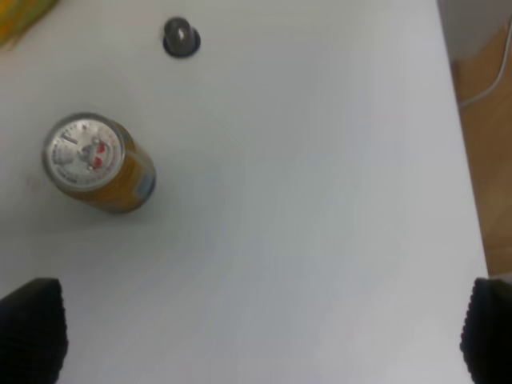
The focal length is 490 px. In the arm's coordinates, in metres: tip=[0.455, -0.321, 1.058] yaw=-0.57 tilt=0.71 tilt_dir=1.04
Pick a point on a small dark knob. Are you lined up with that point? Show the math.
Small dark knob: pixel (181, 37)
Going straight down, the gripper lands at: (261, 339)
Gap right in the image: about -0.070 m
Gap up in the image: about 0.264 m
Image right, in the arm's axes = (cos(yaw), sin(yaw)) = (cos(-0.57), sin(-0.57)) = (0.842, -0.540)
Image up, in the arm's axes = (-sin(yaw), cos(yaw)) = (0.540, 0.842)
Move = gap right * image right + gap up * image up = -0.070 * (0.842, -0.540) + 0.264 * (0.540, 0.842) = (0.084, 0.260) m
Target = tip + move = (0.455, -0.321) + (0.084, 0.260) = (0.539, -0.061) m
Distance to move = sqrt(0.084^2 + 0.260^2) = 0.273 m
Lined up (within 0.02 m)? 0.273 >= 0.02, so no
